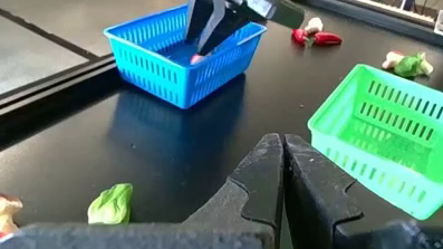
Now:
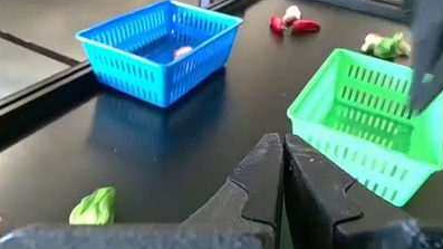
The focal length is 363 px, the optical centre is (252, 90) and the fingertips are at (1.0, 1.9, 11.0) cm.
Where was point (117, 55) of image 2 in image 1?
[142, 53]
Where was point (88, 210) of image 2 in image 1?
[106, 204]
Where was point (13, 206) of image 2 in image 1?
[35, 193]
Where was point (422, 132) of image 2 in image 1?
[441, 154]
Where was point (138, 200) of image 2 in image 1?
[156, 198]
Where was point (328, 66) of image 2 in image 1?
[349, 81]
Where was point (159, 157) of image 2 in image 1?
[177, 158]
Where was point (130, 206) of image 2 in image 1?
[148, 203]
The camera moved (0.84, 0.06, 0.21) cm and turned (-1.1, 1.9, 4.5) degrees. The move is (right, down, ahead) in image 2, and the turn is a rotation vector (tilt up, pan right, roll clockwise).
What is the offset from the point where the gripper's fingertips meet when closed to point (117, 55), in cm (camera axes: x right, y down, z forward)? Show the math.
In image 1: (142, 53)
Lens distortion: small
Without the rotation = (142, 53) rotated by (1.1, -1.9, -4.5) degrees = (126, 55)
Shift in x = 126 - 117 = 9 px, too small to triangulate
Depth ≈ 33.0 cm
Right of the camera = (x - centre x) * depth / focal length = (117 - 252) * 33.0 / 363 = -12.3 cm
Down from the camera = (y - centre y) * depth / focal length = (55 - 90) * 33.0 / 363 = -3.2 cm
Offset = (right, down, depth) - fingertips = (-12.3, -3.2, 33.0) - (1.0, 1.9, 11.0) = (-13.3, -5.1, 22.0) cm
Between the fingers? no
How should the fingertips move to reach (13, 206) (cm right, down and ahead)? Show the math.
In image 1: (35, 193)
Lens distortion: small
Without the rotation = (35, 193) rotated by (1.1, -1.9, -4.5) degrees = (28, 205)
Shift in x = 28 - 13 = 15 px
Pixels from centre = 28 - 252 = -224 px
Depth = (focal length * move right - pixels from centre * move ahead) / shift = (363 * 0.84 - (-224) * 0.21) / 15 = (304.92 - (-47.04)) / 15 = 351.96 / 15 = 23.5 cm
Right of the camera ≈ -15.7 cm
Down from the camera ≈ 7.6 cm
Offset = (right, down, depth) - fingertips = (-15.7, 7.6, 23.5) - (1.0, 1.9, 11.0) = (-16.7, 5.7, 12.5) cm
Between the fingers? no
